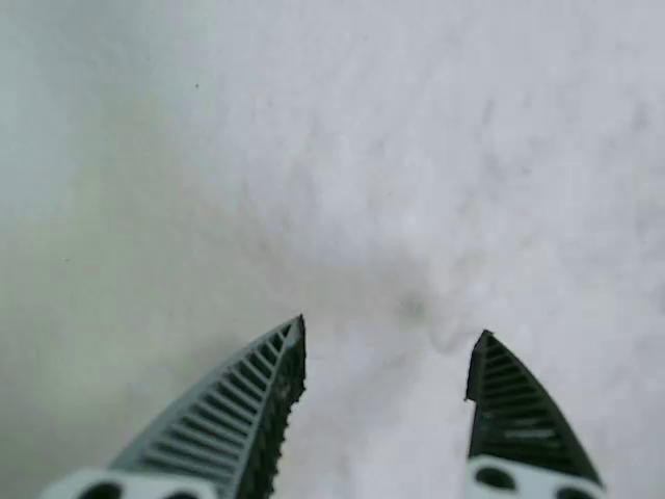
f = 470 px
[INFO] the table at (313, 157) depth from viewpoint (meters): 0.14
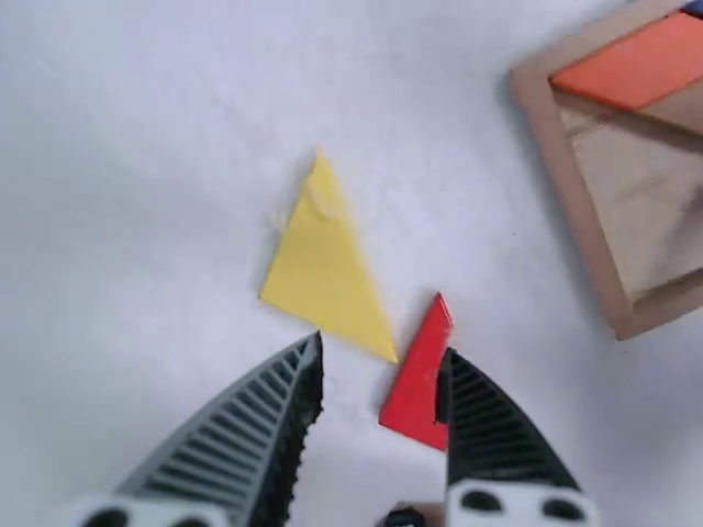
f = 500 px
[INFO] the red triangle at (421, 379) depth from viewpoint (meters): 0.22
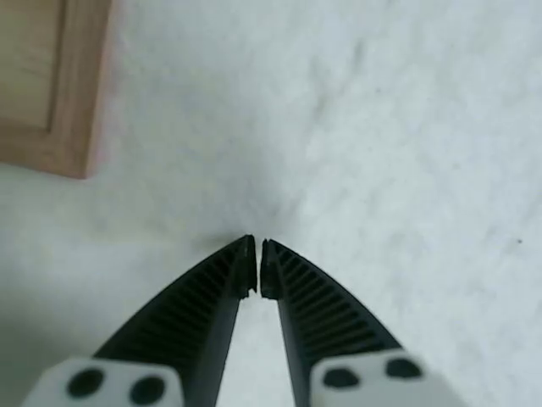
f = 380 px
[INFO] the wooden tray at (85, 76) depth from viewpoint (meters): 0.11
